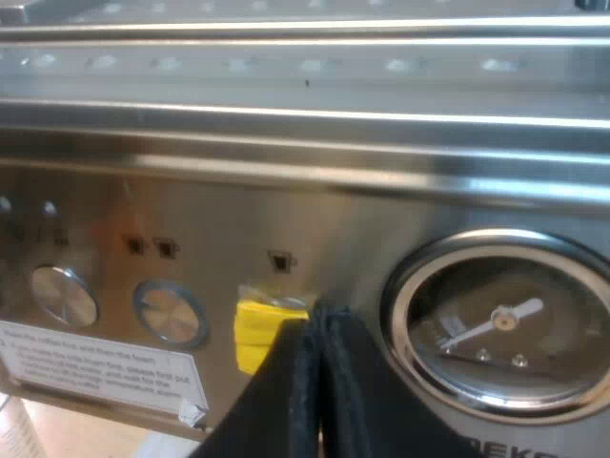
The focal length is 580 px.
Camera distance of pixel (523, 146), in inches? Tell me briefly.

The z-distance from the camera to pixel (523, 146) is 4.4 in.

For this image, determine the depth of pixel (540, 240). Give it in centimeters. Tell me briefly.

The camera is separated from pixel (540, 240) by 11.5 cm.

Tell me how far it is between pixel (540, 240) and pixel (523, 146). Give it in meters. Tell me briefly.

The actual distance between pixel (540, 240) and pixel (523, 146) is close to 0.019 m.

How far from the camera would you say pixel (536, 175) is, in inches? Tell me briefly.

Pixel (536, 175) lies at roughly 4.4 in from the camera.

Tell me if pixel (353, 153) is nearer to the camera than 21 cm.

Yes.

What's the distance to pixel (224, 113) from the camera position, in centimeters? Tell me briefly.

From the viewpoint of this photo, pixel (224, 113) is 13.4 cm away.

